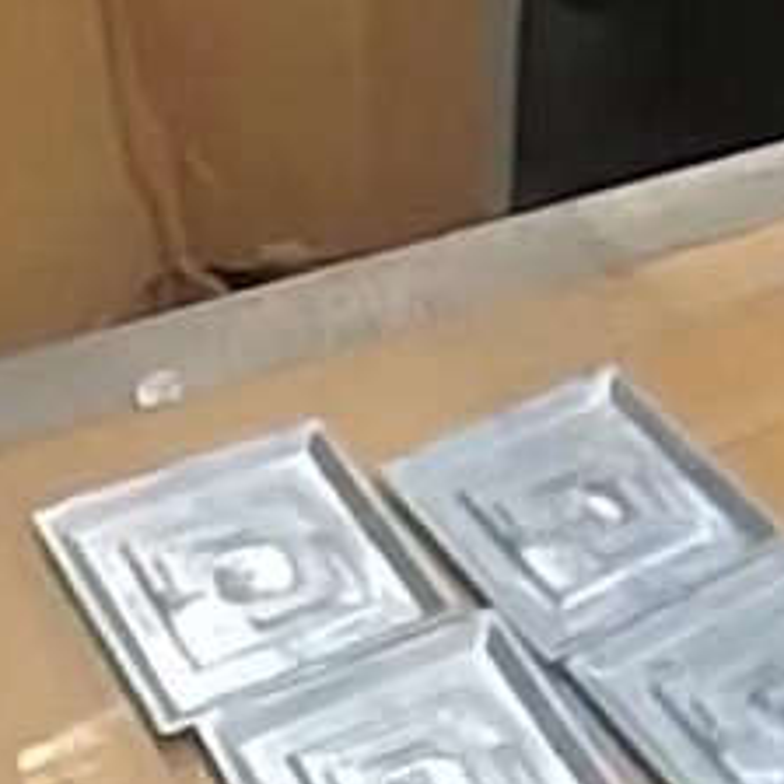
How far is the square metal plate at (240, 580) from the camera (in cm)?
65.8
